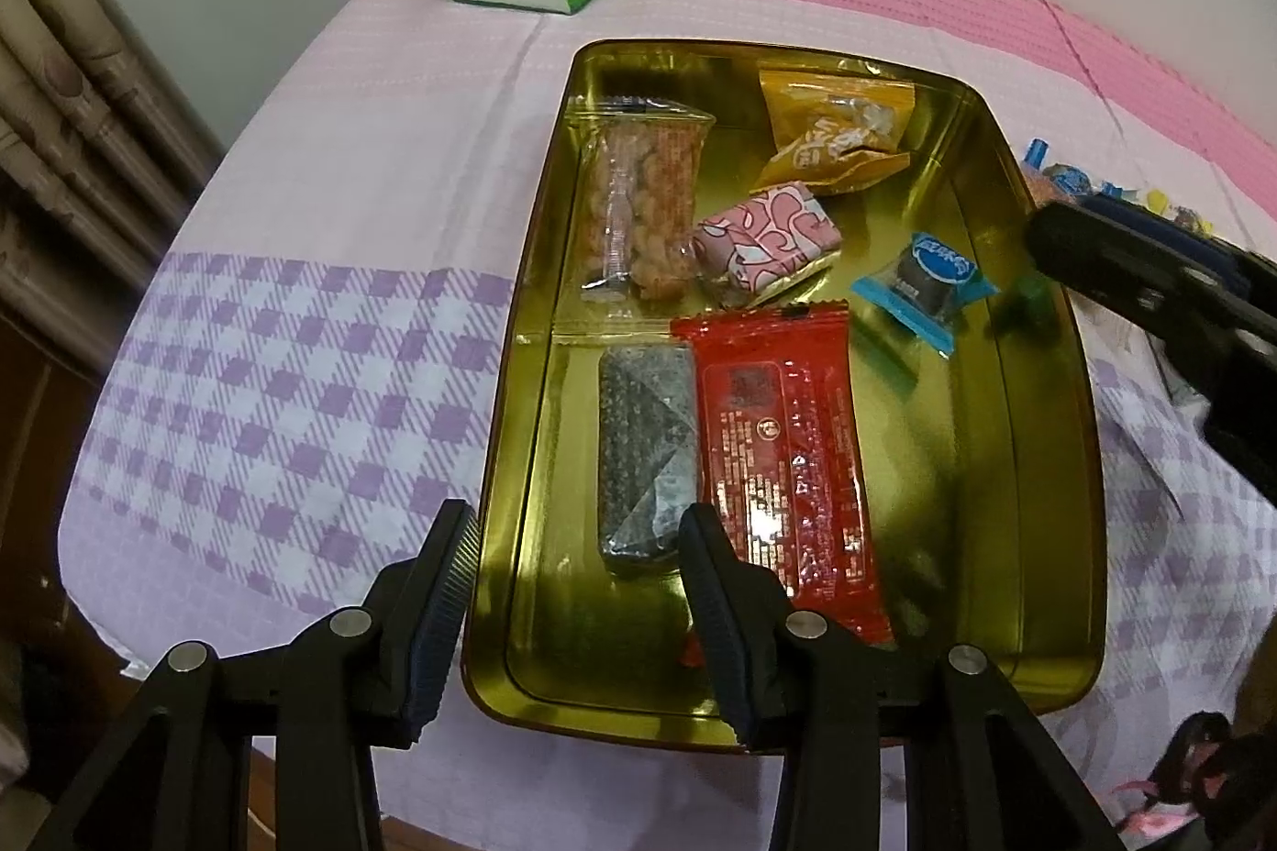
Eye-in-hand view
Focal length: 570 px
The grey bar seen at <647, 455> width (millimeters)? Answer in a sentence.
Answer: Measured across, the grey bar seen at <647, 455> comes to 26 millimeters.
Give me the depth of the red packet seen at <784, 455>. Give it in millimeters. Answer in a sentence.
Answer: The camera sees the red packet seen at <784, 455> at a depth of 163 millimeters.
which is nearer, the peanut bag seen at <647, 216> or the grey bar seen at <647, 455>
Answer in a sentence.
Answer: Between the peanut bag seen at <647, 216> and the grey bar seen at <647, 455>, the lens is nearest to the grey bar.
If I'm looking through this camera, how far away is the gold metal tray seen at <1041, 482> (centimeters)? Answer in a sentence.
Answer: Seen from the camera, the gold metal tray seen at <1041, 482> lies at a depth of 14.0 centimeters.
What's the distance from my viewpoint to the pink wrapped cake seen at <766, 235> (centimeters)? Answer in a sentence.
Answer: The z-distance from the camera to the pink wrapped cake seen at <766, 235> is 18.4 centimeters.
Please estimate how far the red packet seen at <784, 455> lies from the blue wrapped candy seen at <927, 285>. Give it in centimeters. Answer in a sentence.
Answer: In the real scene, the red packet seen at <784, 455> and the blue wrapped candy seen at <927, 285> are separated by 8.4 centimeters, point to point.
